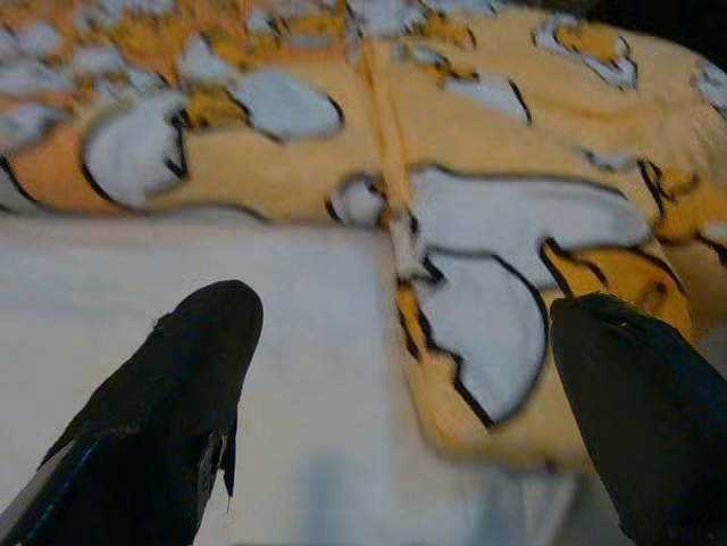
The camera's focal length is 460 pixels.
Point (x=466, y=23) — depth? approx. 0.714 meters
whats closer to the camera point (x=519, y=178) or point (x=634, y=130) point (x=519, y=178)
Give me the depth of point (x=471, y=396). approx. 0.227 meters
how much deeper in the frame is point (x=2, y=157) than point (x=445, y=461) approx. 0.090 meters
